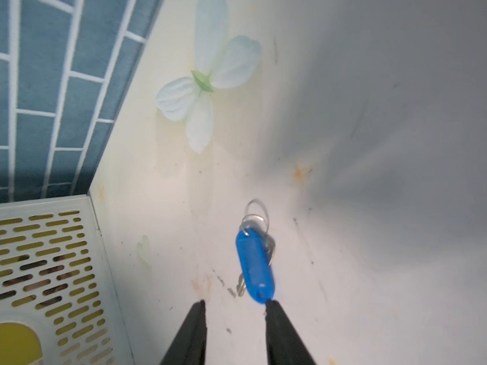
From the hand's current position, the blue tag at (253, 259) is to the right.
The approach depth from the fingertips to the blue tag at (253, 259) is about 48 millimeters.
